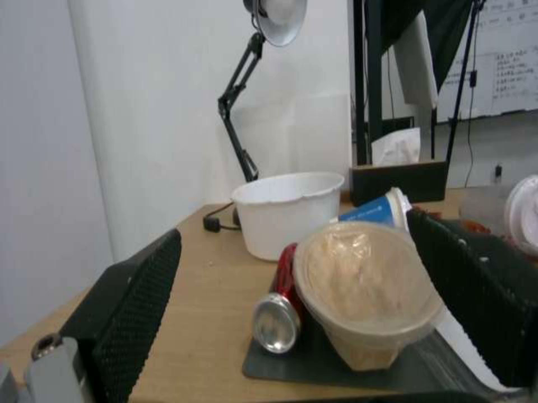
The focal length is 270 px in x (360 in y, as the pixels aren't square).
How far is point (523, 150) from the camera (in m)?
2.451
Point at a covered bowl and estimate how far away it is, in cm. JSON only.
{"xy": [365, 285], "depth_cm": 33.5}
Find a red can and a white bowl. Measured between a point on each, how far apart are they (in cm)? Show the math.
Red can: at (278, 314), depth ~ 27.1 cm
White bowl: at (288, 213), depth ~ 44.6 cm
Offset in the image plane ~ 7.5 cm
Depth offset = 44.6 - 27.1 = 17.5 cm
Straight-line distance = sqrt(offset in the image plane**2 + depth offset**2) = sqrt(7.5**2 + 17.5**2) = 19.0 cm
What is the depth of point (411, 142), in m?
0.707
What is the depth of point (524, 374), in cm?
6.8
